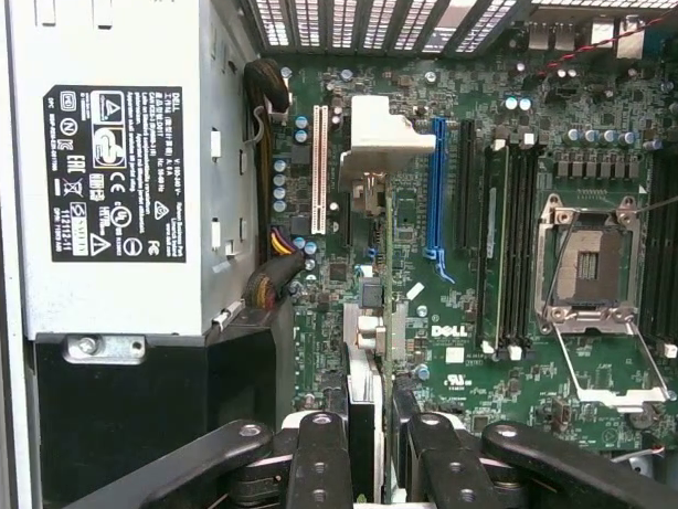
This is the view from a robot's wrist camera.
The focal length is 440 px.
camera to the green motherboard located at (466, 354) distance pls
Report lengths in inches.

12.6 in, roughly.

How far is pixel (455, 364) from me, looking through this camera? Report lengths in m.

Its depth is about 0.320 m.

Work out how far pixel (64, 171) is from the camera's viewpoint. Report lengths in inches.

It's about 6.3 in away.

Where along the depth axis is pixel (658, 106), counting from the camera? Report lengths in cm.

It's roughly 31.0 cm from the lens.

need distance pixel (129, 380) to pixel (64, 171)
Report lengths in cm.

~8.2 cm

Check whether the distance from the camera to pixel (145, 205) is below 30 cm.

Yes

